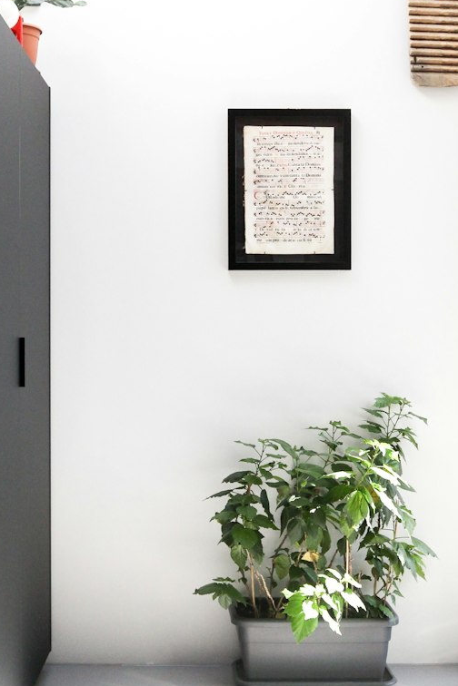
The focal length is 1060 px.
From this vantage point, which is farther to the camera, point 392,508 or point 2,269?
point 392,508

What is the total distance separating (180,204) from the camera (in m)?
3.98

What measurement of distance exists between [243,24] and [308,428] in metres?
1.53

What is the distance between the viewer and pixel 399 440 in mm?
3870

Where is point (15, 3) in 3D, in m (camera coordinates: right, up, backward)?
(-0.74, 1.17, -3.65)

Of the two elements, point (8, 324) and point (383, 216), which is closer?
point (8, 324)

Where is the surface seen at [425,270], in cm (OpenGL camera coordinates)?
(74, 27, -402)

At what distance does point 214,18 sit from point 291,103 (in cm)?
43

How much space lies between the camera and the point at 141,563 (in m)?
3.99

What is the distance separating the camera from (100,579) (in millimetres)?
3978

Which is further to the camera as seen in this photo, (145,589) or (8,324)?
(145,589)

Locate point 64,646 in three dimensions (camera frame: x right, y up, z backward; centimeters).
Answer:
(-63, -116, -398)

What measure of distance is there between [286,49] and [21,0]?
99cm

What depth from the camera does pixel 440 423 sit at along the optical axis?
403cm

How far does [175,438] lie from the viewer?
3.99 m

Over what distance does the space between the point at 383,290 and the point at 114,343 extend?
3.37 ft

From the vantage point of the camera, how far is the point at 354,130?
158 inches

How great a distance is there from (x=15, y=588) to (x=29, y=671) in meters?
0.40

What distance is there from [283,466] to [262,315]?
0.58m

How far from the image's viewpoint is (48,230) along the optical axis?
3923mm

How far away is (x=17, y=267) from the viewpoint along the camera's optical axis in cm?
325
